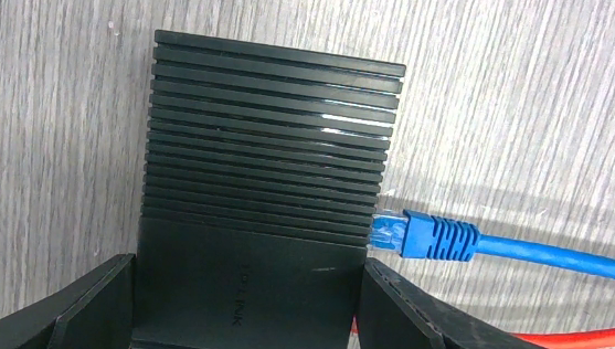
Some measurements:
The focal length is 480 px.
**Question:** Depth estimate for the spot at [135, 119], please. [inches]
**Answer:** 5.8 inches.

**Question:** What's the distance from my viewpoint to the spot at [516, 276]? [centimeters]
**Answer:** 18.2 centimeters.

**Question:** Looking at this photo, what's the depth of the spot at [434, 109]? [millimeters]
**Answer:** 165 millimeters.

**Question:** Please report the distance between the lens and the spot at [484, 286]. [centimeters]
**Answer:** 18.1 centimeters.

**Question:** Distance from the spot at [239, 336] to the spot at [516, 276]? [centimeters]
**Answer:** 10.6 centimeters.

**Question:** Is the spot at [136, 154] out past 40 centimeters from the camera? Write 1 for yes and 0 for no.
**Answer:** 0

